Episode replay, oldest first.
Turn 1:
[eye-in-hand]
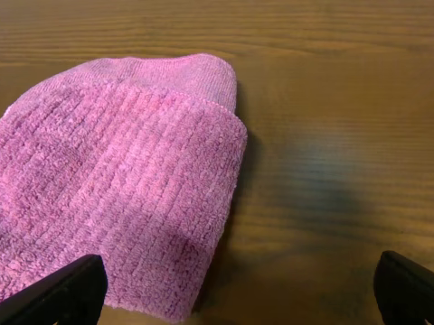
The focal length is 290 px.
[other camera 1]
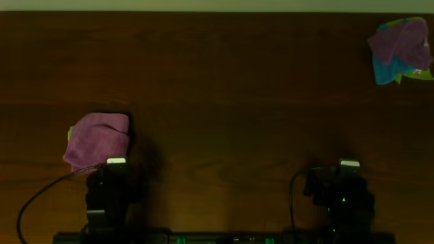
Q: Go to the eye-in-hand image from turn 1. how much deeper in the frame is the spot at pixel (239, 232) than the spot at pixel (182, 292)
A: 38 mm
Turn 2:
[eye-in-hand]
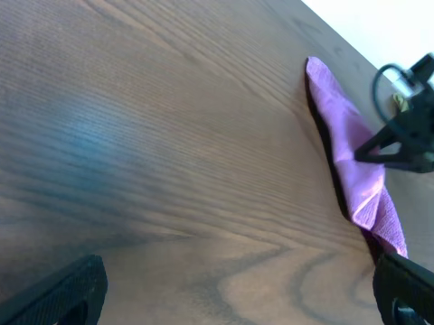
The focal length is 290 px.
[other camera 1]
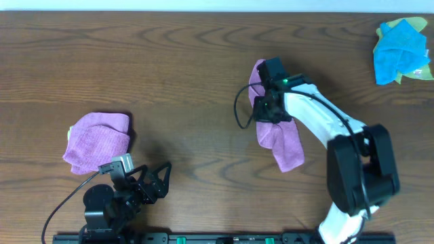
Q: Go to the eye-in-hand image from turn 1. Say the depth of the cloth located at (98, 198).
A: 160 mm
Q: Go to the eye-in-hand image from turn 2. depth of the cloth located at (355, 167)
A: 373 mm
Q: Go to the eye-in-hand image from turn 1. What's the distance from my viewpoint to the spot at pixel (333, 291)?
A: 164 mm
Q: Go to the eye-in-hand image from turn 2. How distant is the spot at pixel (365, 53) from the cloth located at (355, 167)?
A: 555 mm
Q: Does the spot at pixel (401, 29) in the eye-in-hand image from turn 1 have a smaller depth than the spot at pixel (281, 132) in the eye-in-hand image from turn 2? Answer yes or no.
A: yes
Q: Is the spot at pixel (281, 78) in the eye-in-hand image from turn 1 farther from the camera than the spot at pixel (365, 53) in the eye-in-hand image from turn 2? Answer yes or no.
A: no
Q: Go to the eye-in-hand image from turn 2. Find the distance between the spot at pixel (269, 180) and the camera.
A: 306 mm
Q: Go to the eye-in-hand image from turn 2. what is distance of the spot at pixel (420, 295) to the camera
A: 62 mm
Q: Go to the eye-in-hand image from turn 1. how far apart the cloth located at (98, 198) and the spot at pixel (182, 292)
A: 67 mm
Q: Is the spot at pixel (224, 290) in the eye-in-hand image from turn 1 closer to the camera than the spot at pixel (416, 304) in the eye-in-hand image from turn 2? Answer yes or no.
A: no
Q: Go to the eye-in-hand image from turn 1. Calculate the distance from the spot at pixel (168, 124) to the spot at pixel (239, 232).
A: 83 mm
